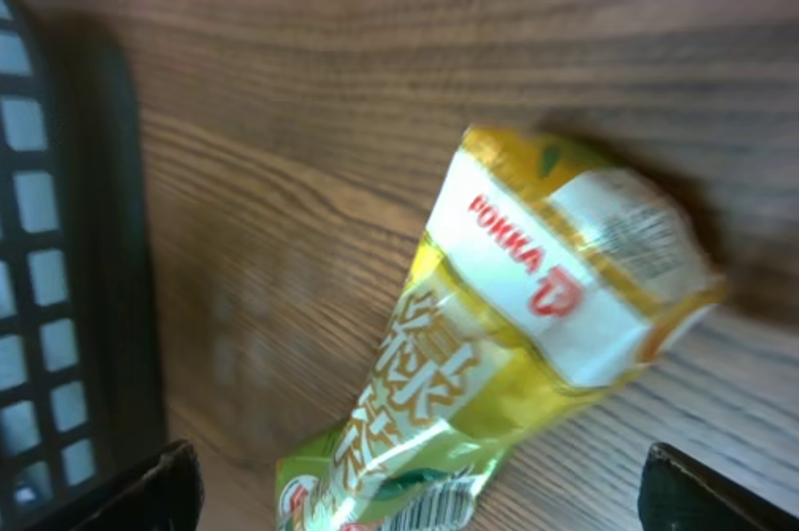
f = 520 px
Input: If I'm the end effector, what's the offset to the barcode from my fingertips?
Output: 0.5 cm right, 5.4 cm down, 3.7 cm forward
